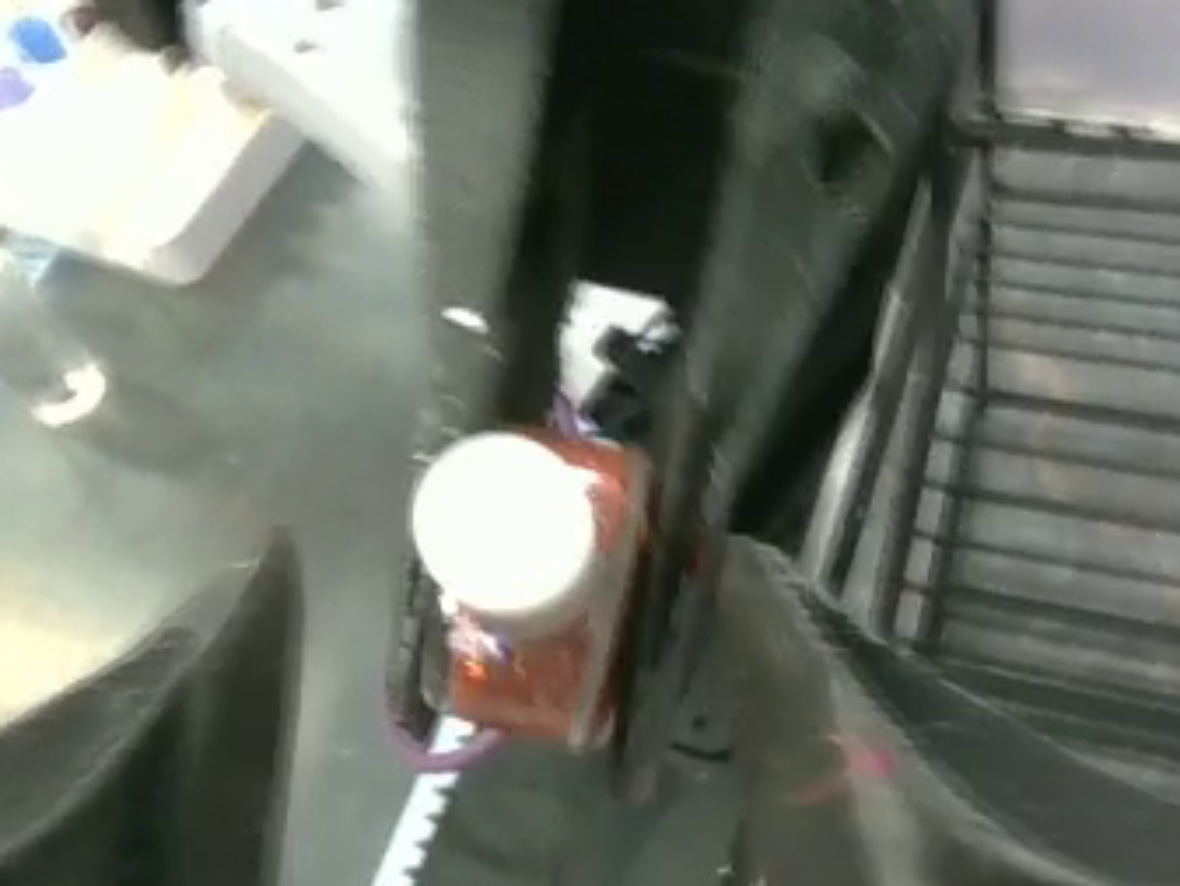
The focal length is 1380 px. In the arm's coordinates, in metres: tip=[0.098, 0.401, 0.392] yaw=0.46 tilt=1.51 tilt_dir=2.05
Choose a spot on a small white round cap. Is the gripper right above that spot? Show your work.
Small white round cap: at (505, 509)
Spot straight below the gripper: (515, 579)
Gap right in the image ≈ 0.001 m
Gap up in the image ≈ 0.003 m
Image right, in the arm's axes = (cos(yaw), sin(yaw)) = (cos(0.46), sin(0.46)) = (0.896, 0.444)
Image up, in the arm's axes = (-sin(yaw), cos(yaw)) = (-0.444, 0.896)
Move = gap right · image right + gap up · image up = 0.001 · (0.896, 0.444) + 0.003 · (-0.444, 0.896) = (0.000, 0.003) m
New position = tip + move = (0.098, 0.401) + (0.000, 0.003) = (0.098, 0.404) m
Length of the move = √(0.000² + 0.003²) = 0.003 m
Lined up (within 0.02 m)? 0.003 < 0.02, so yes
